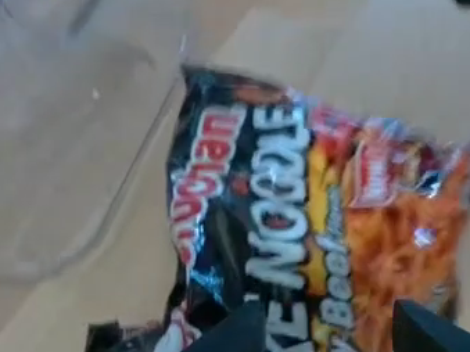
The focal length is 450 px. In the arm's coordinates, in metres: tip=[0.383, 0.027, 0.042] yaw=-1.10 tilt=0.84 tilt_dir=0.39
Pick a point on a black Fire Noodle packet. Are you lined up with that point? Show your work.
Black Fire Noodle packet: pixel (309, 262)
Going straight down, the gripper lands at: (321, 327)
Offset right in the picture ~ -0.003 m
Offset up in the picture ~ 0.017 m
Picture right, in the arm's axes = (cos(yaw), sin(yaw)) = (cos(-1.10), sin(-1.10)) = (0.454, -0.891)
Picture up, in the arm's axes = (-sin(yaw), cos(yaw)) = (0.891, 0.454)
Move = offset right * picture right + offset up * picture up = -0.003 * (0.454, -0.891) + 0.017 * (0.891, 0.454) = (0.014, 0.010) m
Target = tip + move = (0.383, 0.027) + (0.014, 0.010) = (0.397, 0.037) m
Length of the move = sqrt(0.014**2 + 0.010**2) = 0.017 m
Lined up (within 0.02 m)? 0.017 < 0.02, so yes
